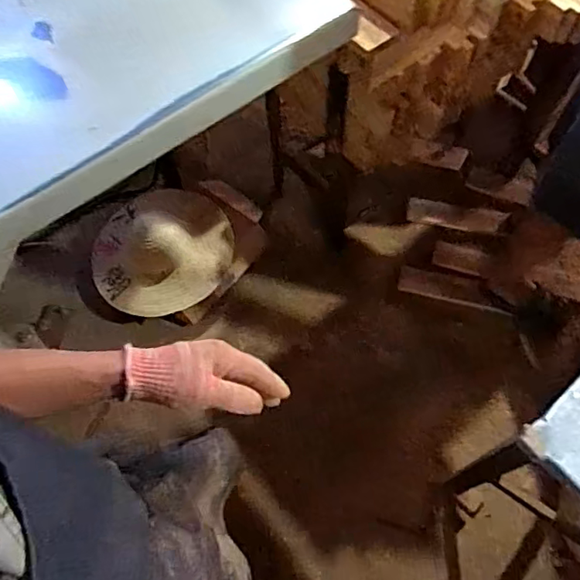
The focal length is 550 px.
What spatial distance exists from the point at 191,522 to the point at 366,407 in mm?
1039

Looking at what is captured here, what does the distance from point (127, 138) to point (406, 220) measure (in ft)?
3.82

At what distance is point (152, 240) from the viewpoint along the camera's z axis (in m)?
1.55

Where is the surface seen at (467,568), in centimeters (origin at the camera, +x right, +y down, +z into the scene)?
(43.0, 67.3, 134.1)

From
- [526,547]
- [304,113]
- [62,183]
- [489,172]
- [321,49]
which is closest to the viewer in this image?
[62,183]

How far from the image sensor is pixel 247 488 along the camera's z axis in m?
1.51

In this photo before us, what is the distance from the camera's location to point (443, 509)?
4.613 ft

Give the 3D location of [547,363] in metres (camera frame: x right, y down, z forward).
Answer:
(0.688, 0.196, 1.483)

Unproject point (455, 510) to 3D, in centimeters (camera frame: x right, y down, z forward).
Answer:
(42.0, 55.8, 140.1)

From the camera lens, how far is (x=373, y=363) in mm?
1606

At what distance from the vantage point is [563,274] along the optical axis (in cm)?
158.7

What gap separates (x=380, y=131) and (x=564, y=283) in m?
0.81

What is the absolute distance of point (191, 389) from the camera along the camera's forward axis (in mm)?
544

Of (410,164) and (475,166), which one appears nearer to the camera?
(410,164)

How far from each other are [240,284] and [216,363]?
1088mm

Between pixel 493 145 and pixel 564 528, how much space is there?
1.24m

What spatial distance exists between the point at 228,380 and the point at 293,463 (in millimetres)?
1051

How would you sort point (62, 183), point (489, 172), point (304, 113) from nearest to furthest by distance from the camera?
point (62, 183)
point (304, 113)
point (489, 172)

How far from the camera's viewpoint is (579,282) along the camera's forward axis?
5.423 ft

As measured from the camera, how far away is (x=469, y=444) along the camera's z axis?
58.20 inches

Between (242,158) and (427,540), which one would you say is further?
(242,158)

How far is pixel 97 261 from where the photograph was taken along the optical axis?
165.1 centimetres

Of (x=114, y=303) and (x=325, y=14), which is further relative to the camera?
(x=114, y=303)
